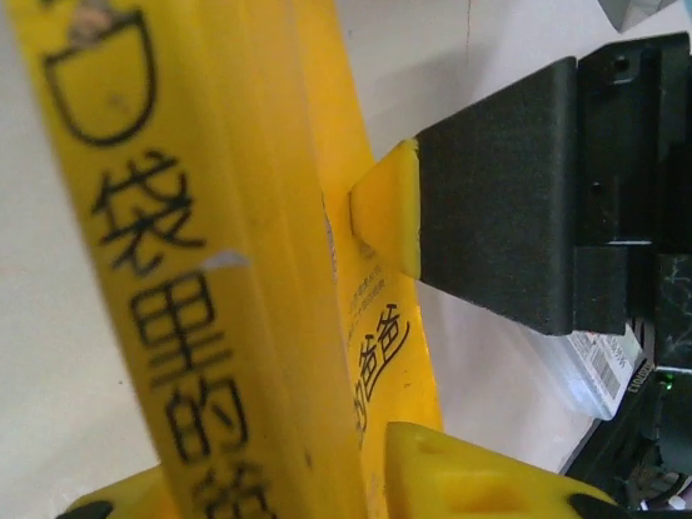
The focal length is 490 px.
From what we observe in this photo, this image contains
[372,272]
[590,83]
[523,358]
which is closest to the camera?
[590,83]

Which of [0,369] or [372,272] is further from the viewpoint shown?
[372,272]

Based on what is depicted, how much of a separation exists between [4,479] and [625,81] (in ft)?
0.53

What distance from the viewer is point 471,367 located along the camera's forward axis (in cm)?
21.3

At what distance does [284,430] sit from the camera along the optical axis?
0.146 ft

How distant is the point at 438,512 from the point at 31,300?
10.1 cm

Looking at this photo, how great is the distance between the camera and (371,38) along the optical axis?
168 mm

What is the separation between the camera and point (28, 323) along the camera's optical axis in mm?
111

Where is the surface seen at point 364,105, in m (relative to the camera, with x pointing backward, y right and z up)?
(-0.168, 0.006, 0.052)

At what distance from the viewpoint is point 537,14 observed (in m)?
0.23

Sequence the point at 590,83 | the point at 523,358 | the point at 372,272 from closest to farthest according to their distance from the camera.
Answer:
the point at 590,83
the point at 372,272
the point at 523,358

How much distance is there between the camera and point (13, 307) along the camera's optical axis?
109 millimetres

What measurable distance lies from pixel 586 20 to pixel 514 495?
0.857 ft

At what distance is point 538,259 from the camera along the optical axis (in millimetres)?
105

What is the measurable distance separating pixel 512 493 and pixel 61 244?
108mm

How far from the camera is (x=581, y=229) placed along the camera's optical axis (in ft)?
0.35

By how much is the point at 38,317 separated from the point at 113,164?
0.311 feet

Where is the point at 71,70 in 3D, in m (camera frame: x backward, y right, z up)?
(-0.036, -0.020, 0.014)

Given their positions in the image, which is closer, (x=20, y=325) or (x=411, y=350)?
(x=20, y=325)

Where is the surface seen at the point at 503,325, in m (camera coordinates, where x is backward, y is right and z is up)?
(-0.226, 0.072, -0.030)

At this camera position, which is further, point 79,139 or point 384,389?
point 384,389

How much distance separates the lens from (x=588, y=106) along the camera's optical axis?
0.347 ft

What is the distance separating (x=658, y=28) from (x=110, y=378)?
35.1 centimetres
